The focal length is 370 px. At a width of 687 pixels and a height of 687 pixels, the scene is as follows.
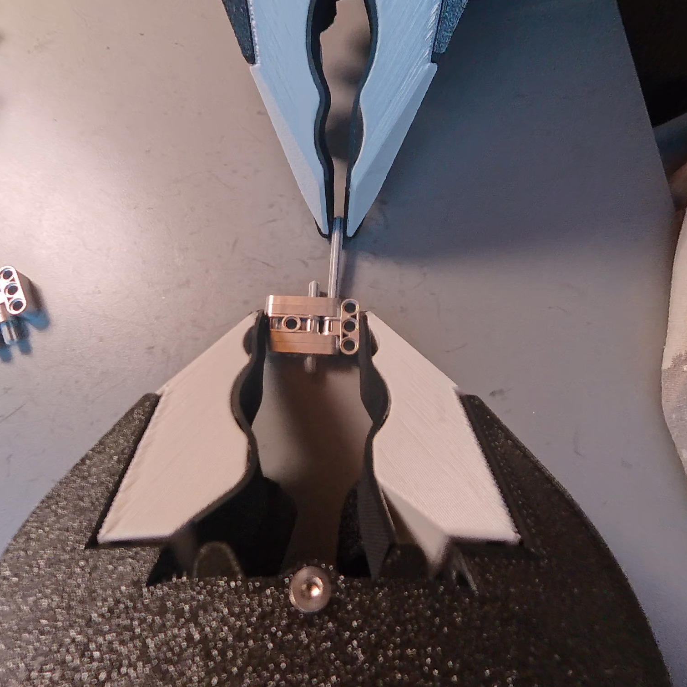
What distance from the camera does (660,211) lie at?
7.14 inches

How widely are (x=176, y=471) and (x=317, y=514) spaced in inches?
2.99

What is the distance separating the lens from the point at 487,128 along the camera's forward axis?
19.2 cm

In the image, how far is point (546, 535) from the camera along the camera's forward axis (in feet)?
0.213

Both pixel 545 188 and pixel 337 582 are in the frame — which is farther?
pixel 545 188

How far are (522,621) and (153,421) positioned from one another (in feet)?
0.258

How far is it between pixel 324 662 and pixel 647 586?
0.145 meters

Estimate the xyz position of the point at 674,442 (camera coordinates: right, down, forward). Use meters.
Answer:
(0.124, 0.038, 0.148)

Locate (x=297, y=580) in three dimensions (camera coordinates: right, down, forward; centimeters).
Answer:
(-0.8, 3.7, 5.5)

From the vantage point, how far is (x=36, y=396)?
0.451 feet

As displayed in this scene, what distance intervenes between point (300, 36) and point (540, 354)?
14.5cm

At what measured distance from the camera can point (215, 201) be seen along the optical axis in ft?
0.560

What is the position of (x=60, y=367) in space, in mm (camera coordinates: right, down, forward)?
(-117, 10, 142)

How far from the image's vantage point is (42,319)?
0.484 ft

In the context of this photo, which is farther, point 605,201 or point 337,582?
point 605,201

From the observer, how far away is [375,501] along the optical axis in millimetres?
71

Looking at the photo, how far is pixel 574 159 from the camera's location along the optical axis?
7.42 inches

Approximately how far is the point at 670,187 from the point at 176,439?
24.6cm

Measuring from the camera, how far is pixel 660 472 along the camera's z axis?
0.145m

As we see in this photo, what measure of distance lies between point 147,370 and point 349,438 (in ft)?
0.285
